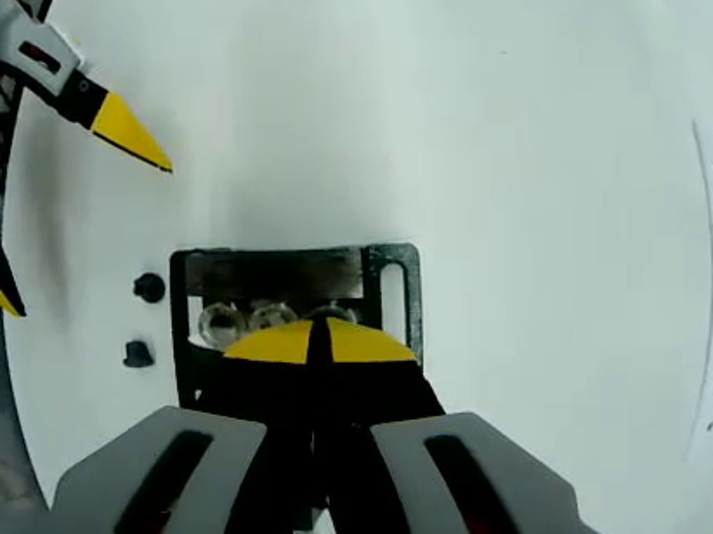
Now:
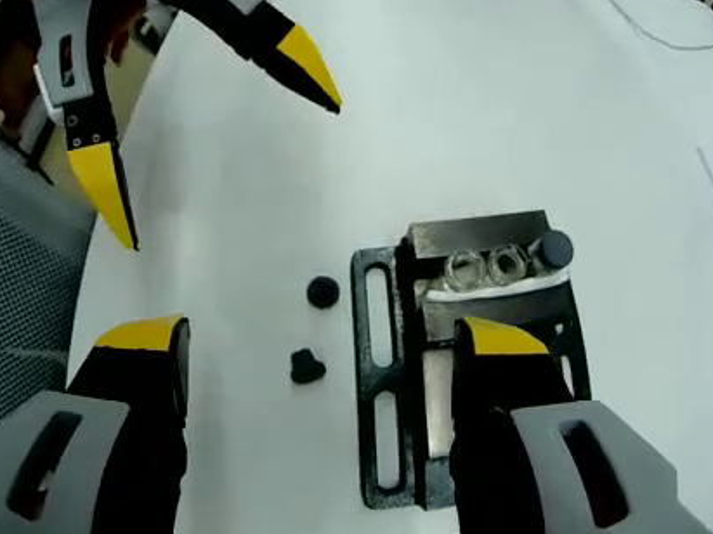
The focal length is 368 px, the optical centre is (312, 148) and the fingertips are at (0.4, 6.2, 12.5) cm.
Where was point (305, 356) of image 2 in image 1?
[136, 348]
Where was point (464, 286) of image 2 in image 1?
[222, 339]
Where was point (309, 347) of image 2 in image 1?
[140, 338]
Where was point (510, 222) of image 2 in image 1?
[319, 264]
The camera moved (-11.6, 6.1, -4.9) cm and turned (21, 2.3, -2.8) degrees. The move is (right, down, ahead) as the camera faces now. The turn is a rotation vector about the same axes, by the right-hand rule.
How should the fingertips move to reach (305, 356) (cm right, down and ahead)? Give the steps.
In image 1: (136, 348)
Lens distortion: too large to triangulate
Depth by eye ~ 16.8 cm
Right of the camera ~ -0.4 cm
Down from the camera ~ 10.7 cm
From the fingertips = (right, down, depth) - fingertips = (-0.4, 10.7, 16.8) - (0.4, 6.2, 12.5) = (-0.8, 4.5, 4.3) cm
Between the fingers? no
